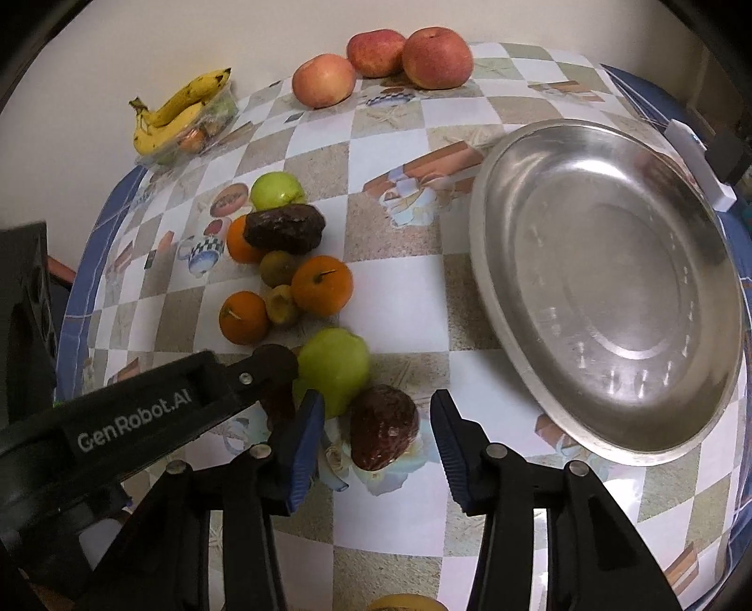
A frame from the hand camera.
**To grasp the dark fruit at pixel (385, 419), what opening width is needed?
(A) 0.033 m
(B) 0.046 m**
(A) 0.033 m

**How far is the dark fruit at pixel (385, 419) from where the picture was taken?
(A) 0.050 m
(B) 0.128 m
(C) 0.080 m**
(B) 0.128 m

**Give me the direct distance from the steel plate at pixel (607, 278) to the dark fruit at pixel (385, 419).
(A) 0.161 m
(B) 0.037 m
(C) 0.077 m**
(A) 0.161 m

